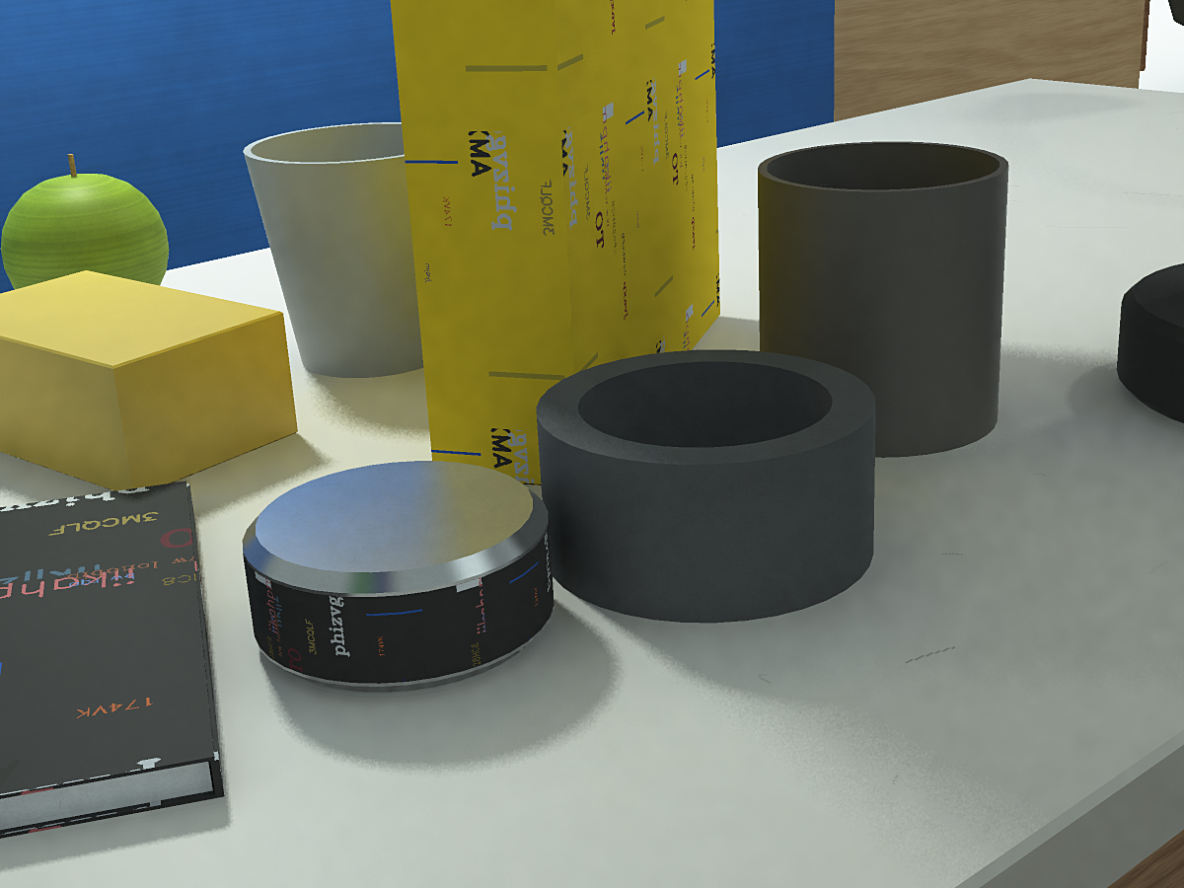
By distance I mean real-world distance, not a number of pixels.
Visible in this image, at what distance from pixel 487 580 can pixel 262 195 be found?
289 mm

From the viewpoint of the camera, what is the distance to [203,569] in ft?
1.64

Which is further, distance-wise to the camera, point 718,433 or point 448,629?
point 718,433

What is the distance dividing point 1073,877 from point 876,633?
0.309ft

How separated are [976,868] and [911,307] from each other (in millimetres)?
243

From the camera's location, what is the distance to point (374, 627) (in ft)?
1.35

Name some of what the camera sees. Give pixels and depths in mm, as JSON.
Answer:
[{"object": "cup", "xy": [342, 245], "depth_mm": 642}]

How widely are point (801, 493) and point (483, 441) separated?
0.474ft

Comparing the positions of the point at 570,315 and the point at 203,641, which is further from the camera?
the point at 570,315

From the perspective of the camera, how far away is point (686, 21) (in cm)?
63.9

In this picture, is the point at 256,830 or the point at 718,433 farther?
the point at 718,433

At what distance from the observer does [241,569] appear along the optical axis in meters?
0.50

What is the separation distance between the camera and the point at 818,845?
1.154 feet

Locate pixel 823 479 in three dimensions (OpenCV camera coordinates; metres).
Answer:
(0.064, 0.010, 0.446)

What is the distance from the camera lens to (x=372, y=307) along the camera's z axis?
0.66m

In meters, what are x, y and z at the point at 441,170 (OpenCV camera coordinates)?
(-0.049, -0.089, 0.520)

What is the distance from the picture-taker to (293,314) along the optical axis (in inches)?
26.52

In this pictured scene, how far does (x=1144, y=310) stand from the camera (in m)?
0.59
